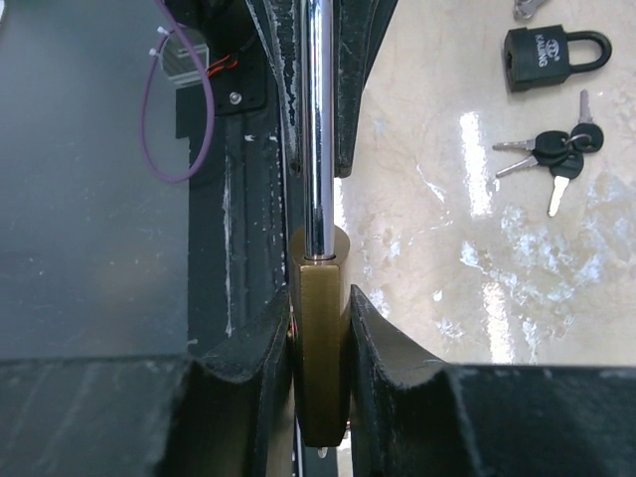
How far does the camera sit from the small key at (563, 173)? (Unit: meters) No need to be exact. Around 0.35 m.
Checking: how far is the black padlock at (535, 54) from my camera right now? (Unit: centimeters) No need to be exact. It's roughly 35 cm from the lens.
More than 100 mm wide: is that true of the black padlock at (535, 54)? no
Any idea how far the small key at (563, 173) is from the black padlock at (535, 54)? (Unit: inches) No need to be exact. Somewhere around 4 in.
